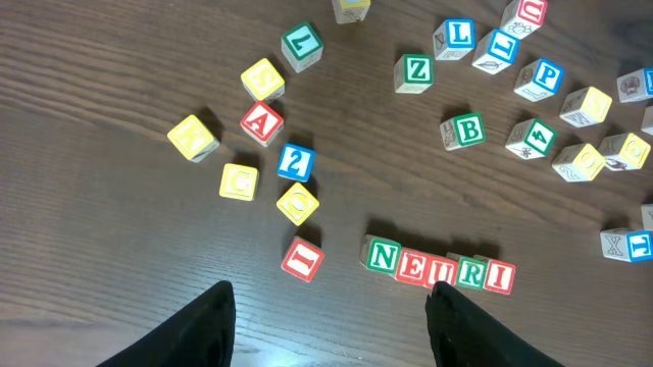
Prompt: From this photo, how wide is the green-framed cube @ x=302, y=46? Measure in mm.
Response: Around 37 mm

Prompt: From this photo, how wide is the yellow-faced block @ x=298, y=204? Measure in mm.
Response: Around 30 mm

Prompt: From this photo, how wide is the yellowish block @ x=263, y=83? Measure in mm.
Response: Around 32 mm

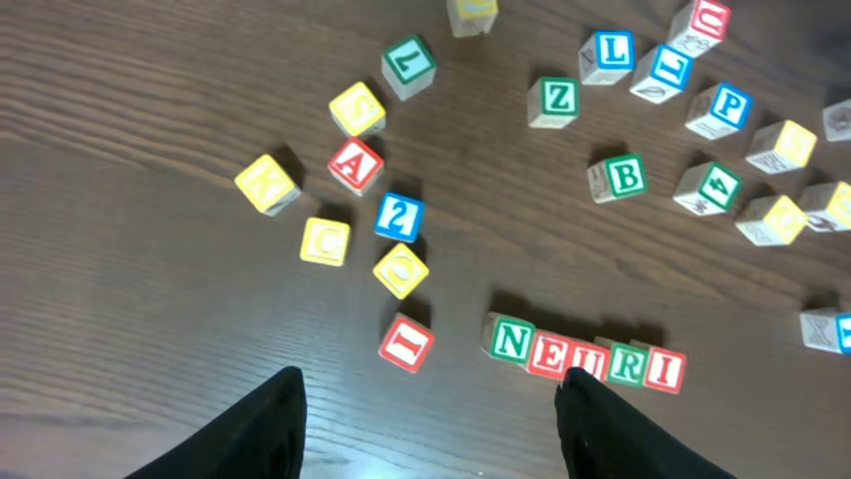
Prompt: From this photo, how wide is the red-framed cube @ x=408, y=338? Measure in mm.
Response: Around 32 mm

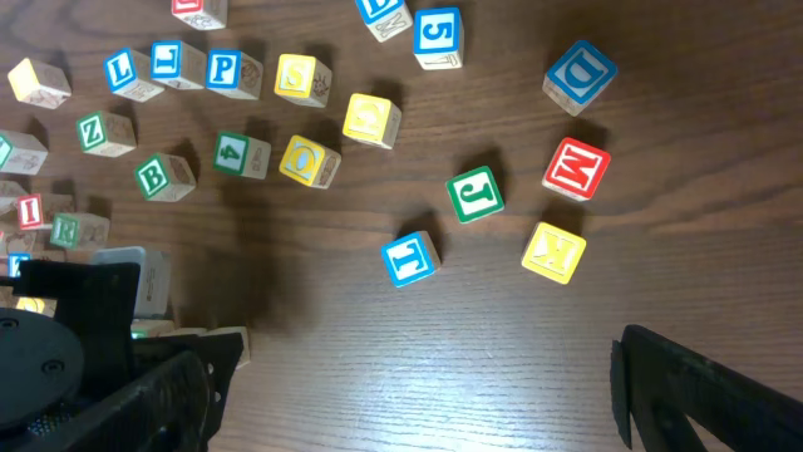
Prompt: From this photo, how wide is the yellow block @ x=369, y=108? Measure in mm.
Response: Around 29 mm

